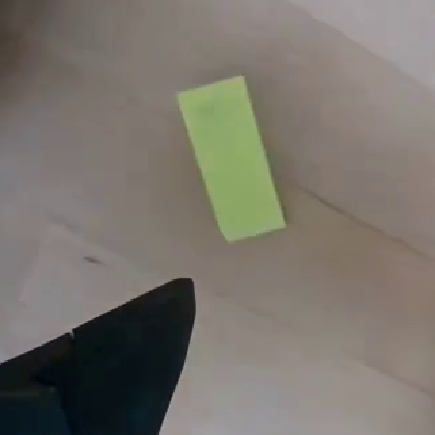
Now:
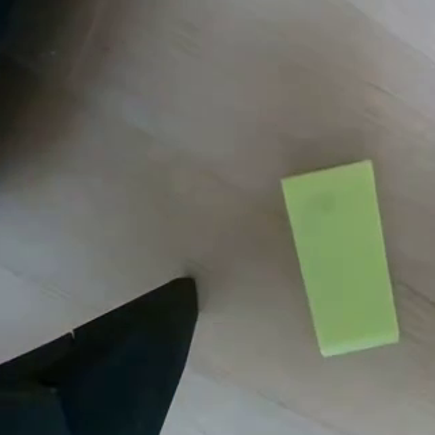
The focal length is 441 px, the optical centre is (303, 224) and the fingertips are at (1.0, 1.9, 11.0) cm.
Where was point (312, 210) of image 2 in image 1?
[202, 118]
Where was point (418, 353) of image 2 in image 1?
[304, 237]
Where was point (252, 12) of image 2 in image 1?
out of view
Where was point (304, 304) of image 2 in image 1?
[207, 197]
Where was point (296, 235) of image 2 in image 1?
[193, 139]
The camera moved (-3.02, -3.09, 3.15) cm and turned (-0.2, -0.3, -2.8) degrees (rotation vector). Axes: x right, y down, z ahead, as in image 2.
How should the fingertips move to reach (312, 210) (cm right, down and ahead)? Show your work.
Match in image 1: (202, 118)
Lens distortion: small
Without the rotation = (202, 118) rotated by (0.2, 0.3, 2.8) degrees = (210, 112)
Parallax in x = 210 - 312 = -102 px
Pixels from centre = 210 - 303 = -93 px
Depth = (focal length * move right - pixels from centre * move ahead) / parallax = (441 * (-3.02) - (-93) * 3.15) / (-102) = (-1331.82 - (-292.95)) / (-102) = -1038.87 / (-102) = 10.2 cm
Right of the camera = (x - centre x) * depth / focal length = (312 - 303) * 10.2 / 441 = 0.2 cm
Down from the camera = (y - centre y) * depth / focal length = (210 - 224) * 10.2 / 441 = -0.3 cm
Offset = (right, down, depth) - fingertips = (0.2, -0.3, 10.2) - (1.0, 1.9, 11.0) = (-0.8, -2.2, -0.8) cm
Between the fingers? no
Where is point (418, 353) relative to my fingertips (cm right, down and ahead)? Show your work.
Match in image 1: (304, 237)
Lens distortion: small
Without the rotation = (304, 237) rotated by (0.2, 0.3, 2.8) degrees = (306, 236)
Parallax in y = 236 - 353 = -117 px
Pixels from centre = 236 - 224 = 12 px
Depth = (focal length * move down - pixels from centre * move ahead) / parallax = (441 * (-3.09) - 12 * 3.15) / (-117) = (-1362.69 - 37.8) / (-117) = -1400.49 / (-117) = 12.0 cm
Right of the camera = (x - centre x) * depth / focal length = (418 - 303) * 12.0 / 441 = 3.1 cm
Down from the camera = (y - centre y) * depth / focal length = (353 - 224) * 12.0 / 441 = 3.5 cm
Offset = (right, down, depth) - fingertips = (3.1, 3.5, 12.0) - (1.0, 1.9, 11.0) = (2.1, 1.6, 1.0) cm
Between the fingers? no
